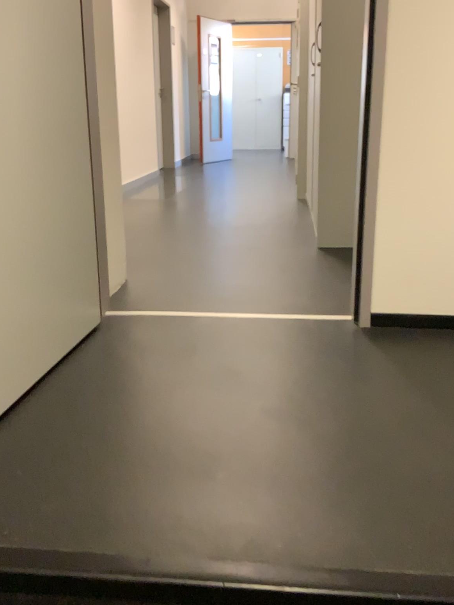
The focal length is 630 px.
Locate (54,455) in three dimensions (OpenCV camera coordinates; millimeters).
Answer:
(-370, 328, 1374)

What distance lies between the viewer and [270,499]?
47.7 inches

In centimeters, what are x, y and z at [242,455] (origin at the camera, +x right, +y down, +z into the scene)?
(3, 33, 136)

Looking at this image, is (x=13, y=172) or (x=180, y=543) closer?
(x=180, y=543)

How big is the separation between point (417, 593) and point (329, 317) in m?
1.30

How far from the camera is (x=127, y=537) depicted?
111cm

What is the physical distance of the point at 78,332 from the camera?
6.58 feet

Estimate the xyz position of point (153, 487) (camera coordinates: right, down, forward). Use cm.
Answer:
(-14, 36, 125)

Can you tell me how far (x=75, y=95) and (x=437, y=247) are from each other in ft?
4.15

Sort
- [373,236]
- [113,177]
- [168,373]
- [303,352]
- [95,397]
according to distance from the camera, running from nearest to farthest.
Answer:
1. [95,397]
2. [168,373]
3. [303,352]
4. [373,236]
5. [113,177]

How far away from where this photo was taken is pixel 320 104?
3298 millimetres

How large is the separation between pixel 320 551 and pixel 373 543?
0.31 feet

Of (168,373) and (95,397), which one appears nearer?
(95,397)

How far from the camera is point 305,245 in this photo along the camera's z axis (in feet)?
11.3

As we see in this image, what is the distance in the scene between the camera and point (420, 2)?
6.05ft

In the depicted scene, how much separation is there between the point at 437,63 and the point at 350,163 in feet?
4.53

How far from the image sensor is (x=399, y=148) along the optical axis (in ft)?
6.47

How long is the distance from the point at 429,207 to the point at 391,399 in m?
0.73

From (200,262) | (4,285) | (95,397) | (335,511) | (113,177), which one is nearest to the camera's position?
(335,511)

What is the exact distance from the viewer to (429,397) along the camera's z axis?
5.34 feet

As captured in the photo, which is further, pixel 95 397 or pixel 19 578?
pixel 95 397

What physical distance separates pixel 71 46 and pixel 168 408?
1130 mm

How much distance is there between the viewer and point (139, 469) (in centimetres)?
131
